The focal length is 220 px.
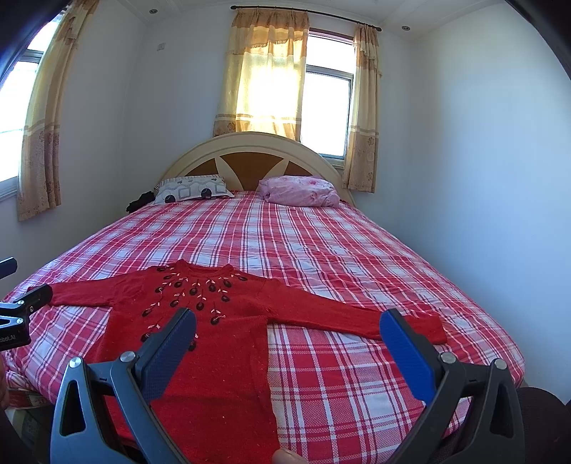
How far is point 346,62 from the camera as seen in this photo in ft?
5.165

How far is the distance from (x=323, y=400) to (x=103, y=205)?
2263mm

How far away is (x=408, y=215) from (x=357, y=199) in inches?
21.64

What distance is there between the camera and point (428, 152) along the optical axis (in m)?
1.553

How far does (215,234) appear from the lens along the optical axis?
88.8 centimetres

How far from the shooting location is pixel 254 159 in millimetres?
1797

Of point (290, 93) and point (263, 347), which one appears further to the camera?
point (290, 93)

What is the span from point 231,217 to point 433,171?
66.55 inches

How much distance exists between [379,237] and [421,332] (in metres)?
0.702

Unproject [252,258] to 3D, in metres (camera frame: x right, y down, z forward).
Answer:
(-0.114, 0.039, 0.695)

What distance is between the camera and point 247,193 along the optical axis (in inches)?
69.18

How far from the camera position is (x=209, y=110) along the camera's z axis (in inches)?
64.86

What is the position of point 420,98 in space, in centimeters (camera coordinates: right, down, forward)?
(129.6, -144.2, 148.3)

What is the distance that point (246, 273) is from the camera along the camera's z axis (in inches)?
23.78

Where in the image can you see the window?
(326, 110)

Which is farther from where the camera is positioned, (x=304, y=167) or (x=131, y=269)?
(x=304, y=167)

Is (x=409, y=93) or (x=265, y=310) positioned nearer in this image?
(x=265, y=310)

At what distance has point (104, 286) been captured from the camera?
43.6cm
